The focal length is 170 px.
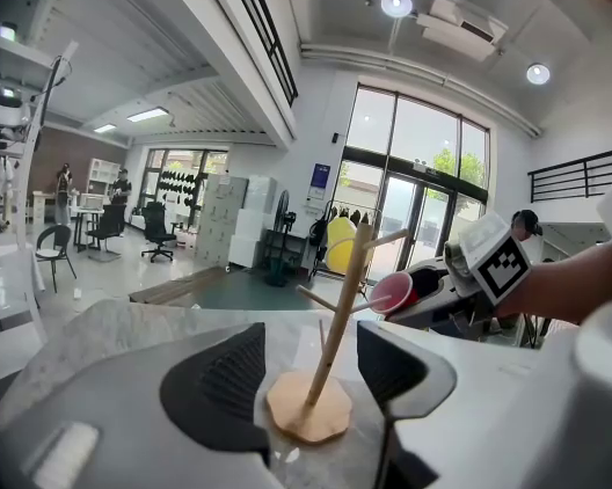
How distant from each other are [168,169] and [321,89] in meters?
4.553

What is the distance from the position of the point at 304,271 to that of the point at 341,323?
10.480 ft

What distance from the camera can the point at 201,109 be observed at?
2360 millimetres

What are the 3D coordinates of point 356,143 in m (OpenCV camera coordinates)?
(1.047, -2.125, 3.237)

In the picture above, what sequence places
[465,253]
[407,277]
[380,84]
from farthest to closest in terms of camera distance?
[380,84] > [407,277] > [465,253]

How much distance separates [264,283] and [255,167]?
2.338 meters

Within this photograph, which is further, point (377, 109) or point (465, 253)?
point (377, 109)

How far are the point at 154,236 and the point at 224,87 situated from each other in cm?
283.9

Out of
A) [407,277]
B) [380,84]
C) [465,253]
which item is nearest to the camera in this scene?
[465,253]

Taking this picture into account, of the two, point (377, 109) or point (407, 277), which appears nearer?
point (407, 277)

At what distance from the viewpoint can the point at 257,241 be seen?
298.4 centimetres

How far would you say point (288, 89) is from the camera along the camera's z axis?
8.837 feet

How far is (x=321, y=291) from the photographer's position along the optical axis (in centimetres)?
279.2

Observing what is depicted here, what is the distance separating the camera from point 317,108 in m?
3.052

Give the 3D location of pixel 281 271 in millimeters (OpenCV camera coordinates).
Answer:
(-415, 454, 2869)

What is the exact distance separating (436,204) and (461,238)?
404.3 centimetres

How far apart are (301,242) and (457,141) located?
14.159 feet

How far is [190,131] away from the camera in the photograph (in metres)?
3.386

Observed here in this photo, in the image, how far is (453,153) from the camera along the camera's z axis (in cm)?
294.4

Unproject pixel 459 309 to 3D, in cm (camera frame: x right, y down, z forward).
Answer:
(18.2, 8.0, 16.0)

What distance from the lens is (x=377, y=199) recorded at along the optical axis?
10.905 feet

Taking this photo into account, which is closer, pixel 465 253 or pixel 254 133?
pixel 465 253

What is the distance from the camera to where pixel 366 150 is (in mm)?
3221
